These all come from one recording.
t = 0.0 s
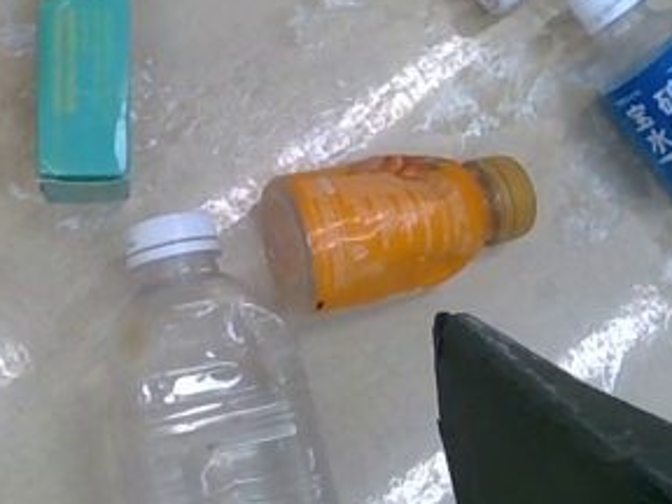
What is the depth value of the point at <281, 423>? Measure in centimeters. 35 cm.
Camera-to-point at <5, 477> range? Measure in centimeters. 40 cm.
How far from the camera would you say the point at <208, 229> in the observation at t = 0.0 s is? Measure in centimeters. 38 cm.
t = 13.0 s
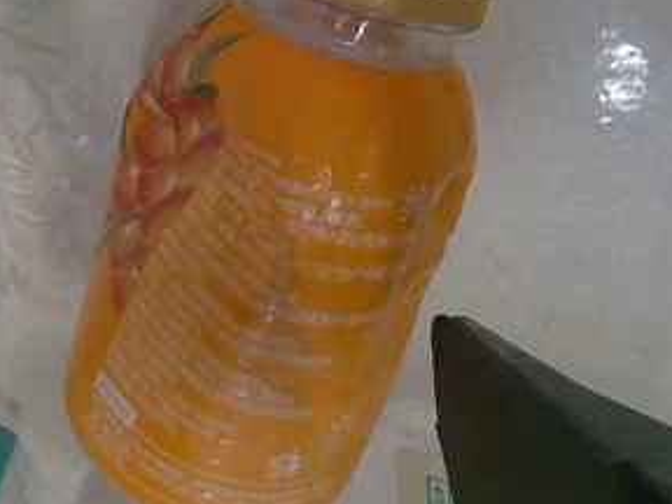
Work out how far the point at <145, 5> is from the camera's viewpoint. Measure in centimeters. 17 cm.
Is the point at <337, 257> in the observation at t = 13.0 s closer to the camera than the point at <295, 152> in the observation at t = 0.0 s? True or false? True.
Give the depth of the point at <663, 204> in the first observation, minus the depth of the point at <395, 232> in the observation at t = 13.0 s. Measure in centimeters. 34 cm.
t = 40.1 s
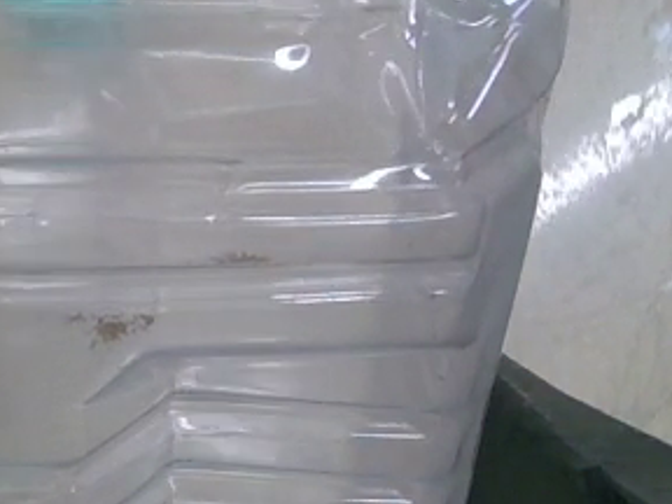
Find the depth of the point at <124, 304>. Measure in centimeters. 10 cm.
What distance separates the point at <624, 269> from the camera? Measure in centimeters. 39 cm.
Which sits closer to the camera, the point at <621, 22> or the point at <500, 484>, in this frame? The point at <500, 484>.
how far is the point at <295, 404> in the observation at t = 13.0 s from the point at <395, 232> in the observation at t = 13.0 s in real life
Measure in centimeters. 3 cm.
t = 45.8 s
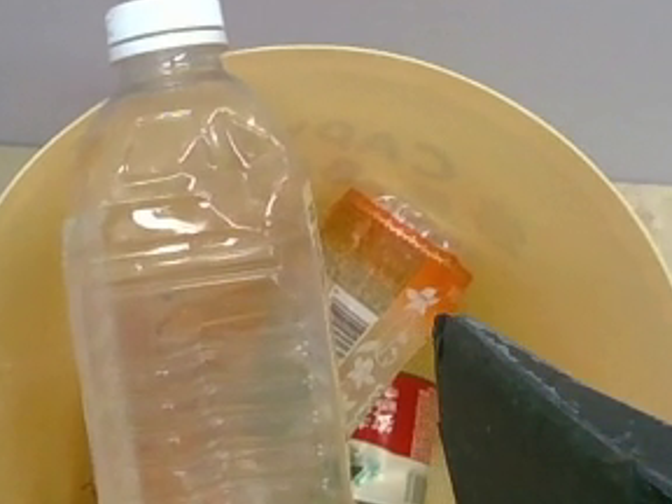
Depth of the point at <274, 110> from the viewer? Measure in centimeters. 36 cm.
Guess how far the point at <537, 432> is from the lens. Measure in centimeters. 11 cm.
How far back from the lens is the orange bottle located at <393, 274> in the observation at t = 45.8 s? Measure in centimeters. 36 cm.
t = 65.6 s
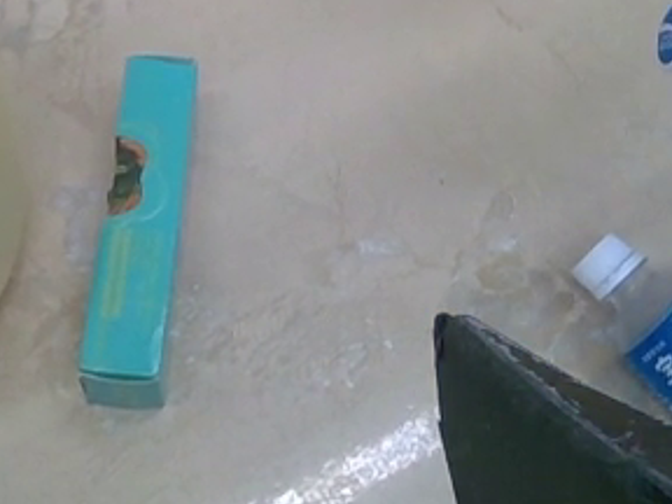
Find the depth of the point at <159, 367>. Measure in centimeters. 43 cm.
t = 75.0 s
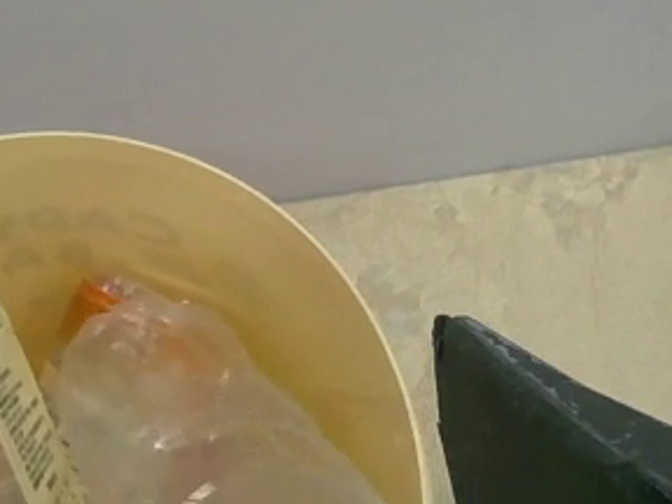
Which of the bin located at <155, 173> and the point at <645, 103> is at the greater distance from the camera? The point at <645, 103>.
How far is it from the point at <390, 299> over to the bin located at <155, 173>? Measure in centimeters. 26 cm.
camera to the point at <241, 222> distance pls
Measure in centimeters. 30 cm.
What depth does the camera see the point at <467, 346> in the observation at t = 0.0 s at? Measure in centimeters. 14 cm.
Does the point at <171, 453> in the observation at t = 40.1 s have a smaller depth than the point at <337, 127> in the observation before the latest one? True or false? True.
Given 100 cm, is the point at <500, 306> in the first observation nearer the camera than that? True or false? True.
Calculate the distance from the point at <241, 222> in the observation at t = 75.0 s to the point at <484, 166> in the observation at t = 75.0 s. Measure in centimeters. 31 cm.
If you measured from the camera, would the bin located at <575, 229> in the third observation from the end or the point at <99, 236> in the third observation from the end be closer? The point at <99, 236> in the third observation from the end.
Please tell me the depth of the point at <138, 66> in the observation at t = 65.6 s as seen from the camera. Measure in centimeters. 50 cm.
